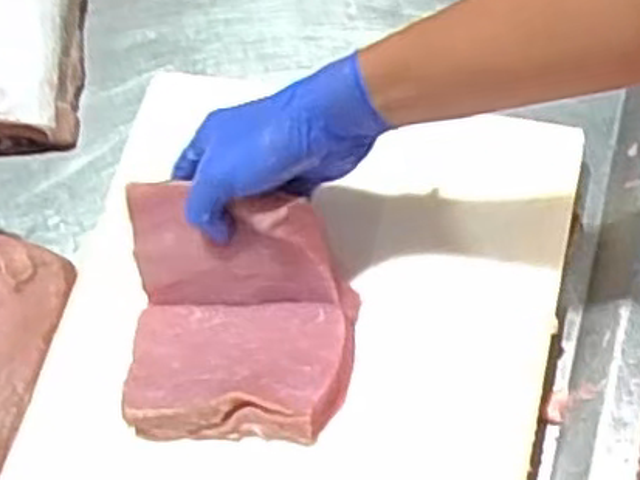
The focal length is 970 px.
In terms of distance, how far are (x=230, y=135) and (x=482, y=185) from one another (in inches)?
7.01

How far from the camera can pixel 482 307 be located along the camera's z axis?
598 mm

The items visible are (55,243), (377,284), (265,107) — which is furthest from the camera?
(55,243)

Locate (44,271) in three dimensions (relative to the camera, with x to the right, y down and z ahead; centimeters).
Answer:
(-17.7, 2.1, 64.1)

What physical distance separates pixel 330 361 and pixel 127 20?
13.87 inches

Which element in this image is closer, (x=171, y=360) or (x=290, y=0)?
(x=171, y=360)

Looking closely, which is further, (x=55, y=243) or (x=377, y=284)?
(x=55, y=243)

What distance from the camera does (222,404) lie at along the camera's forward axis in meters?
0.56

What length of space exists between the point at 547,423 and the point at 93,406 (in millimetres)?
277

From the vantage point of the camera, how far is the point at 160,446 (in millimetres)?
581

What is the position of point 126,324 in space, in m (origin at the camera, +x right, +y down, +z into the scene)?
(-0.120, 0.053, 0.613)

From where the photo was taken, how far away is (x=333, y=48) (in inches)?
28.85

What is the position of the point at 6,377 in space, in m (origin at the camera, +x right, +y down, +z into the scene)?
(-0.191, 0.084, 0.607)

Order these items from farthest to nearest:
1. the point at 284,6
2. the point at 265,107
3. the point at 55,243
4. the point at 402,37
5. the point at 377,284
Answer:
the point at 284,6 > the point at 55,243 > the point at 377,284 > the point at 265,107 > the point at 402,37

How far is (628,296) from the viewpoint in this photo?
597mm

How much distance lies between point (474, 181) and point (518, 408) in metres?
0.15

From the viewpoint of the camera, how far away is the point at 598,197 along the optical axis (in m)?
0.65

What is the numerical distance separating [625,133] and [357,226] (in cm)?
19.7

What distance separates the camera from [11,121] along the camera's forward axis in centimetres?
69.6

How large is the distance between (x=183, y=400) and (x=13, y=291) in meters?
0.14

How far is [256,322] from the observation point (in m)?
0.59

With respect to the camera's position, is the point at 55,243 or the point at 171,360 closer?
the point at 171,360

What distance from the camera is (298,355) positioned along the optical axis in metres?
0.57
